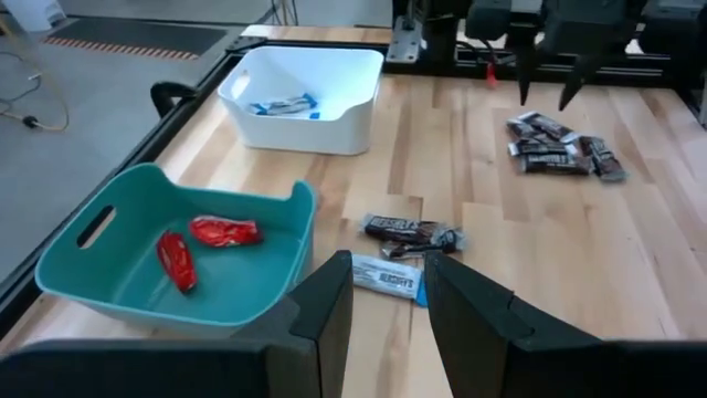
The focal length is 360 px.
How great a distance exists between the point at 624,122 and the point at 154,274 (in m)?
0.616

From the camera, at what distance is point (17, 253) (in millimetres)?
1461

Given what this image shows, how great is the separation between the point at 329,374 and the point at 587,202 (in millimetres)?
421

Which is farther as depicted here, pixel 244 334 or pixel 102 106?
pixel 102 106

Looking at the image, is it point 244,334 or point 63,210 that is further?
point 63,210

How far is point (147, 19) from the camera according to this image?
309.9cm

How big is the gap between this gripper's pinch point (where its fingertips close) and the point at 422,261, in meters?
0.256

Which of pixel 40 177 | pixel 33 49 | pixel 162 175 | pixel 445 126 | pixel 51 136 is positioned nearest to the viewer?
pixel 162 175

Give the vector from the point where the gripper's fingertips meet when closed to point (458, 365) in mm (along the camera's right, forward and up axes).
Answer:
(13, -30, -17)

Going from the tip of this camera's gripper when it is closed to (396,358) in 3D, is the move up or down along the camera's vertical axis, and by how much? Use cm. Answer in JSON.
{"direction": "down", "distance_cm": 10.9}

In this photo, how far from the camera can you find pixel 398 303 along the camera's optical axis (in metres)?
0.326

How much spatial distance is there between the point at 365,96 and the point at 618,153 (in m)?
0.339

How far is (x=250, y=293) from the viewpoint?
33.5cm

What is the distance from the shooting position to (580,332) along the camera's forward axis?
6.1cm

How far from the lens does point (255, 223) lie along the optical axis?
366 mm

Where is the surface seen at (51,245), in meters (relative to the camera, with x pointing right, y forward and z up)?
(-0.247, 0.286, -0.035)

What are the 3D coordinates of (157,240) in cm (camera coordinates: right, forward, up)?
(-21.0, 37.5, -4.0)

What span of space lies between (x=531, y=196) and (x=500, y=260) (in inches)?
4.01

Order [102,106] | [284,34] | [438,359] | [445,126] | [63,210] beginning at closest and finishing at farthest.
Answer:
[438,359] < [445,126] < [284,34] < [63,210] < [102,106]

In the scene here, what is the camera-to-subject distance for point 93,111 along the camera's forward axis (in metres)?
2.162

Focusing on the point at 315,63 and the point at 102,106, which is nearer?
the point at 315,63

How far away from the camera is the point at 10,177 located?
1.784 meters

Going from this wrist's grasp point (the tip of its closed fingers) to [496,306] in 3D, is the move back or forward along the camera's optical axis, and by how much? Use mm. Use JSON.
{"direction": "back", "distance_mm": 40}

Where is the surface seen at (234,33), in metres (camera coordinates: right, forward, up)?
(-0.970, 2.828, 1.340)

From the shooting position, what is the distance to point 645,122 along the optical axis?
488 millimetres

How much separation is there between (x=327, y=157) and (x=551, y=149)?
280 millimetres

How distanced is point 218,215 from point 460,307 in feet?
1.131
